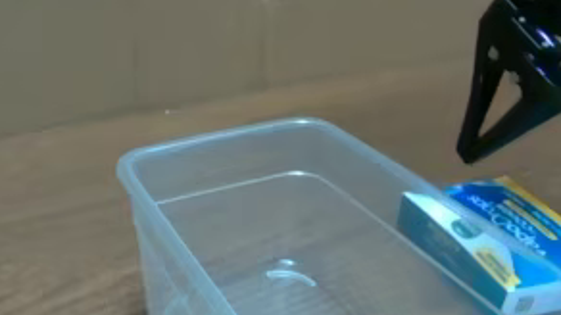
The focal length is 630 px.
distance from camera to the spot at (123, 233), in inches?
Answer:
Roughly 17.2 inches.
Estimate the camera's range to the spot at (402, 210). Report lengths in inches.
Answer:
About 13.4 inches.
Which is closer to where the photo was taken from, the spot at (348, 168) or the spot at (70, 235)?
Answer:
It looks like the spot at (348, 168) is nearer.
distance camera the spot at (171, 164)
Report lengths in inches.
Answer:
Approximately 13.4 inches.
